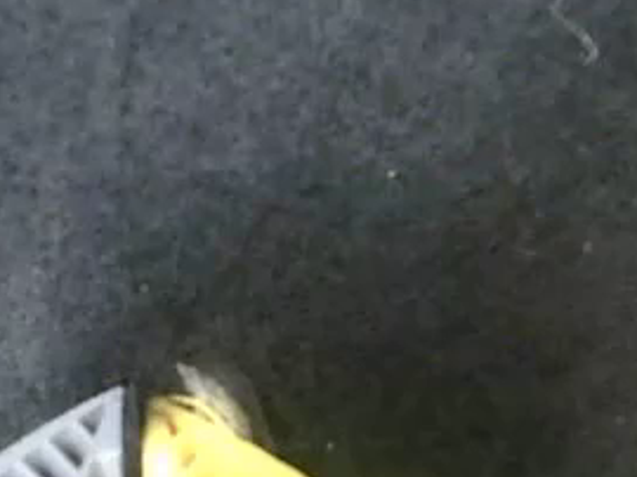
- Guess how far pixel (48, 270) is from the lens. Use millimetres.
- 107 millimeters.
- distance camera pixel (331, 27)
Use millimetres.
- 103 millimeters.
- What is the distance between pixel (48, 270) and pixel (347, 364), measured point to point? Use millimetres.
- 33 millimeters.
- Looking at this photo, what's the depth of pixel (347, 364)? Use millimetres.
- 115 millimeters.
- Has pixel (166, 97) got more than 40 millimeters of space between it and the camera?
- Yes.
